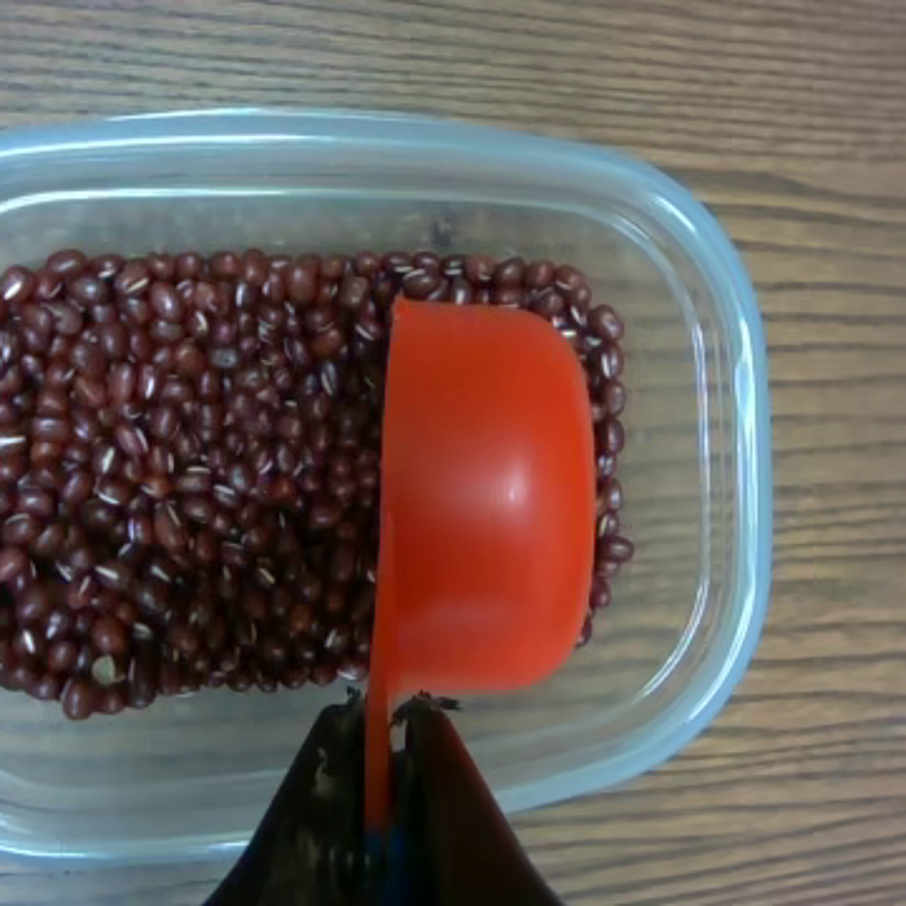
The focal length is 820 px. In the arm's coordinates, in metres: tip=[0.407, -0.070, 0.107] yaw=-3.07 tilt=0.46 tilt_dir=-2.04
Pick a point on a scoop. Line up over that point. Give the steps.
Scoop: at (486, 554)
Spot straight below the gripper: (310, 602)
Error right in the picture ≈ 0.015 m
Error up in the picture ≈ 0.020 m
Picture right, in the arm's axes = (cos(yaw), sin(yaw)) = (cos(-3.07), sin(-3.07)) = (-0.997, -0.072)
Picture up, in the arm's axes = (-sin(yaw), cos(yaw)) = (0.072, -0.997)
Move = error right × picture right + error up × picture up = 0.015 × (-0.997, -0.072) + 0.020 × (0.072, -0.997) = (-0.014, -0.021) m
New position = tip + move = (0.407, -0.070) + (-0.014, -0.021) = (0.393, -0.091) m
Length of the move = √((-0.014)² + (-0.021)²) = 0.025 m
Lined up before moving (within 0.02 m)? 0.025 ≥ 0.02, so no
